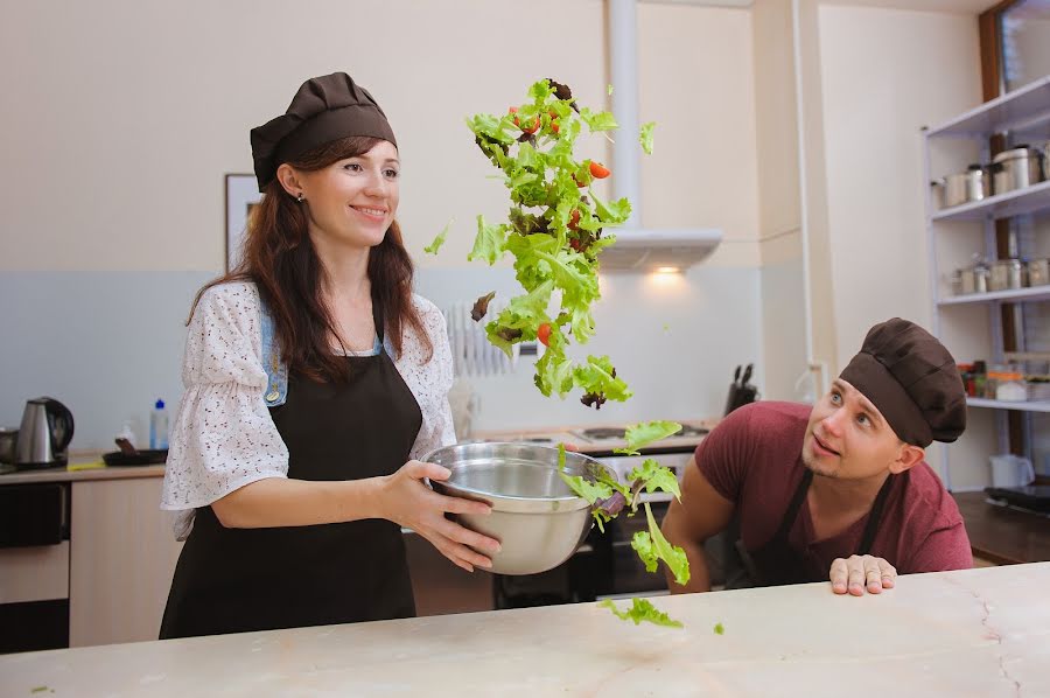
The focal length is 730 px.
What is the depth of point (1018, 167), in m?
2.498
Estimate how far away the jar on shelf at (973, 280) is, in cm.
276.0
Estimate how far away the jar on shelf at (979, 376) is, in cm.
275.0
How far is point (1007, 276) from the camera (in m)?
2.605
